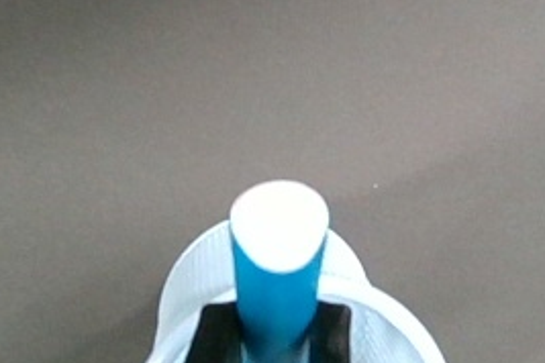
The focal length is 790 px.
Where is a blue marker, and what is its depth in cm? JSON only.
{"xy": [278, 223], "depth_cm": 12.3}
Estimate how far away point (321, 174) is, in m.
0.31
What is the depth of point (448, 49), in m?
0.31
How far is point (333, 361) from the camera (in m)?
0.14
